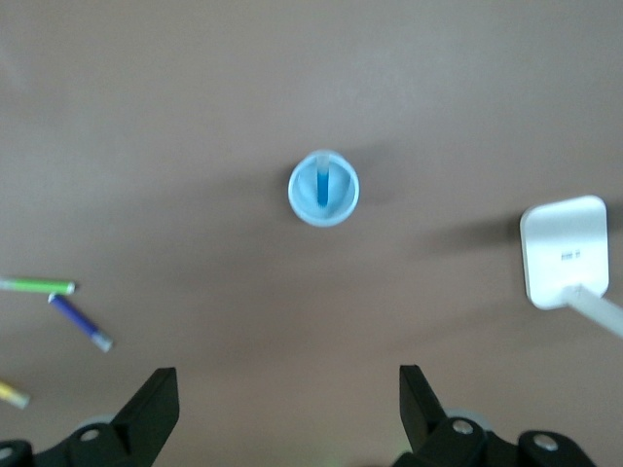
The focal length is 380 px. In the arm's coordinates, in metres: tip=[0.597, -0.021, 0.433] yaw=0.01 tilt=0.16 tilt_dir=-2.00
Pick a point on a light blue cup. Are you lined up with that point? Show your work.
Light blue cup: pixel (306, 211)
Where the gripper would land: (323, 202)
Error right in the picture ≈ -0.021 m
Error up in the picture ≈ -0.003 m
Picture right, in the arm's axes = (cos(yaw), sin(yaw)) = (cos(0.01), sin(0.01)) = (1.000, 0.010)
Picture up, in the arm's axes = (-sin(yaw), cos(yaw)) = (-0.010, 1.000)
Move = error right × picture right + error up × picture up = -0.021 × (1.000, 0.010) + (-0.003) × (-0.010, 1.000) = (-0.021, -0.003) m
Goal = tip + move = (0.597, -0.021) + (-0.021, -0.003) = (0.576, -0.024) m
Length of the move = √((-0.021)² + (-0.003)²) = 0.021 m
Lined up (within 0.02 m)? 0.021 ≥ 0.02, so no
